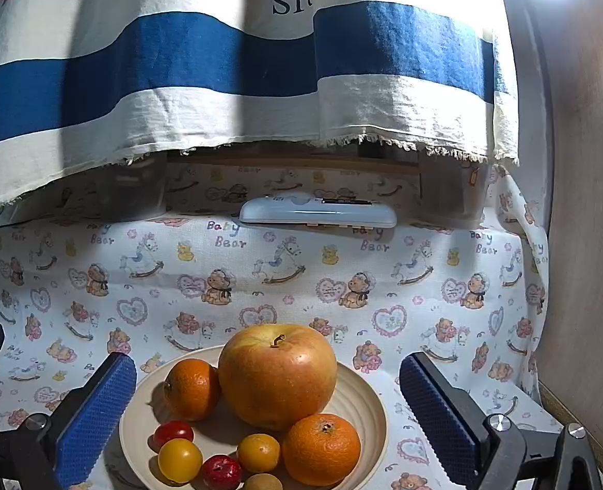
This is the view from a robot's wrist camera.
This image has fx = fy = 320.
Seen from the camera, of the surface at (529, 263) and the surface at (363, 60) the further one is the surface at (529, 263).
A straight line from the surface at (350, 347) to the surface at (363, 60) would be 26.5cm long.
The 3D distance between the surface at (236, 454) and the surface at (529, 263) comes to 35.8cm.
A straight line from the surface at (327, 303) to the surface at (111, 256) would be 22.0cm long.
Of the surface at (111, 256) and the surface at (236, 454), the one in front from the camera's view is the surface at (236, 454).
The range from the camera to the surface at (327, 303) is 30.4cm.
